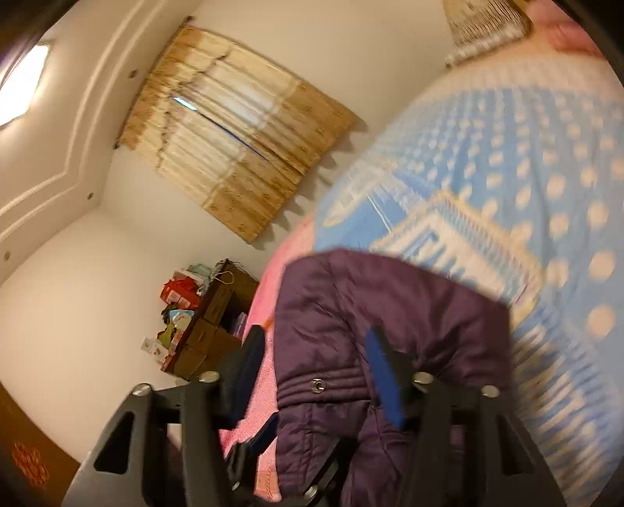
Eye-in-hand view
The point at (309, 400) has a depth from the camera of 0.16 m.
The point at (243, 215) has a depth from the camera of 1.87 m.
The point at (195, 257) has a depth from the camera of 2.12 m.
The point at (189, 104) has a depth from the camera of 1.38 m.
